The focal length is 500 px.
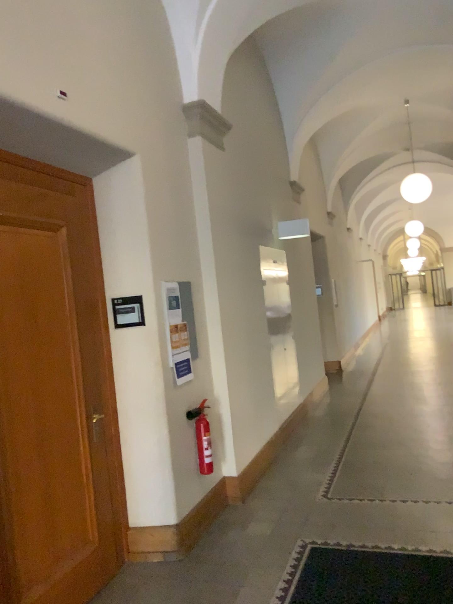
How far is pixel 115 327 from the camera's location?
332 cm

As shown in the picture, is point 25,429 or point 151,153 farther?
point 151,153

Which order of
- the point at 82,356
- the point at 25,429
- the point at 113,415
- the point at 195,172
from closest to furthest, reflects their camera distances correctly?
the point at 25,429
the point at 82,356
the point at 113,415
the point at 195,172

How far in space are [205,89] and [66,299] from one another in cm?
230

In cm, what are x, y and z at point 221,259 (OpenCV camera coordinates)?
(-3, -31, 432)

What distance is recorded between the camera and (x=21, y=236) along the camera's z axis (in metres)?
2.66

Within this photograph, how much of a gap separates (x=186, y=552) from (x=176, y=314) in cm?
160

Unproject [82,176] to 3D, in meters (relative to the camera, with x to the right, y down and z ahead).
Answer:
(-0.93, -0.77, 3.23)

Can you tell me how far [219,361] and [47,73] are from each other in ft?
8.15

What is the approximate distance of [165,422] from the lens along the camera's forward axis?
10.9 ft

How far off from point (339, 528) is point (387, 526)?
12.4 inches

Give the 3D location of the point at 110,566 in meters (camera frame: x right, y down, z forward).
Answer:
(-0.72, 1.69, 3.11)

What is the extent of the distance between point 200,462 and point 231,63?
148 inches

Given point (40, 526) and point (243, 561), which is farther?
point (243, 561)

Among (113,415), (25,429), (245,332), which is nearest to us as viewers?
(25,429)

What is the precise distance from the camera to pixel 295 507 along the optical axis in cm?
379

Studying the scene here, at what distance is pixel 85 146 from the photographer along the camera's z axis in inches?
114

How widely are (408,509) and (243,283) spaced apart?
231cm

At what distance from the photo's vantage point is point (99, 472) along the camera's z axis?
3.09 m

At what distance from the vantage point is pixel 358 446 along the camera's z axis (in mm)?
4969

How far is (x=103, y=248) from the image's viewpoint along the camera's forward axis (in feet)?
11.0

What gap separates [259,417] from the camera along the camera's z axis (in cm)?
473

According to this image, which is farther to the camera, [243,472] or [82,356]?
[243,472]
